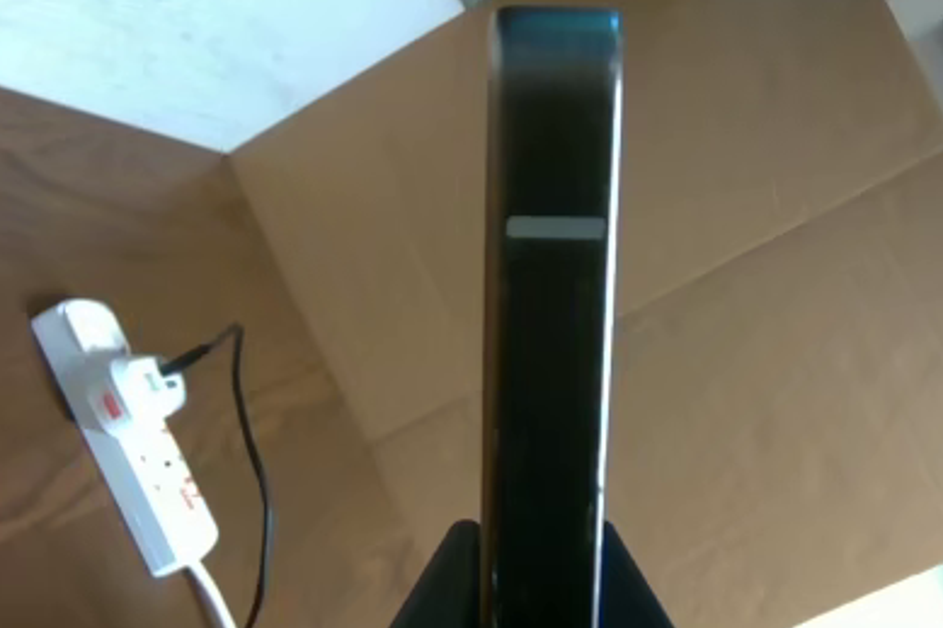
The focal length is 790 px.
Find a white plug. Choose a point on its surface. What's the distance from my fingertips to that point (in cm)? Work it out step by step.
Where the fingertips would meet: pixel (529, 564), depth ≈ 9.5 cm
White plug: pixel (124, 396), depth ≈ 54.0 cm
Ahead = object depth - fingertip depth = 54.0 - 9.5 = 44.5 cm
Right of the fingertips ≈ -28.4 cm
Down from the fingertips ≈ 4.3 cm
Distance = sqrt(ahead^2 + right^2 + down^2) = sqrt(44.5^2 + (-28.4)^2 + 4.3^2) = 53.0 cm
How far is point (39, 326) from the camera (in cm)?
56.3
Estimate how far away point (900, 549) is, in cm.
90.2
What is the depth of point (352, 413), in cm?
101.7
